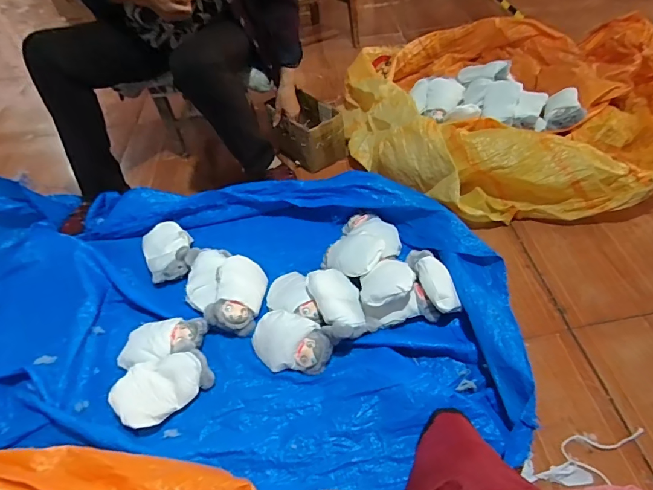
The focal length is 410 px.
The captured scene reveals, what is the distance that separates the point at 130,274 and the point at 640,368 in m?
1.20

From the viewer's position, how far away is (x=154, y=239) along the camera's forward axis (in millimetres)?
1139

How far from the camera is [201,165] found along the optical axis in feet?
5.10

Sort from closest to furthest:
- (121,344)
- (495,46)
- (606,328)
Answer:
(606,328), (121,344), (495,46)

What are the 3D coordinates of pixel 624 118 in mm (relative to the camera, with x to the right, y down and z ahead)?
(868, -369, 1129)

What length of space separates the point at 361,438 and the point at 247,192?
0.73 metres

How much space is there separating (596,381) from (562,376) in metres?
0.07

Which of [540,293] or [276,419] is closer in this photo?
[276,419]

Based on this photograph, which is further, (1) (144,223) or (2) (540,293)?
(1) (144,223)

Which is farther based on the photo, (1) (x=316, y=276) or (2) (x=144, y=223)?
(2) (x=144, y=223)

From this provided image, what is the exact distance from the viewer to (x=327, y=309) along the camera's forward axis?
0.89 metres

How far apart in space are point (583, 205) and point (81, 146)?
4.340 ft

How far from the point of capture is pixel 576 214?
3.409 ft

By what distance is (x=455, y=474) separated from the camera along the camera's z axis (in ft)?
1.40

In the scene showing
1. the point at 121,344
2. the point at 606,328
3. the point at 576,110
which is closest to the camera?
the point at 606,328

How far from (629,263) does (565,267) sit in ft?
0.49

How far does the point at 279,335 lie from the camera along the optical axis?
891mm

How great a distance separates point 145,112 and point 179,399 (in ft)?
4.02

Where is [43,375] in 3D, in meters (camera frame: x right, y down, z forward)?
(-0.579, 0.272, 0.920)

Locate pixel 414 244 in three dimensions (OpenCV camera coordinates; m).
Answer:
(0.228, -0.001, 1.041)

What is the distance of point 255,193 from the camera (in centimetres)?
119.7

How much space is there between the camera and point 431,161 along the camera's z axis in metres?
1.12

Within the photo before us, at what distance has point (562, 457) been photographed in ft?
2.31
